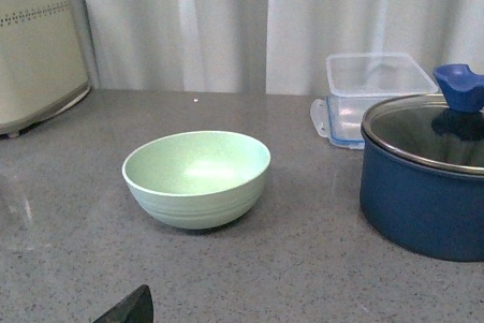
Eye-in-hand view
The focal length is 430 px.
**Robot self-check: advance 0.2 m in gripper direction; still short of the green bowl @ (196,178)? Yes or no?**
Yes.

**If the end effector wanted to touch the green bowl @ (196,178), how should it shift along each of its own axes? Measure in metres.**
0.101 left; 0.133 down; 0.321 forward

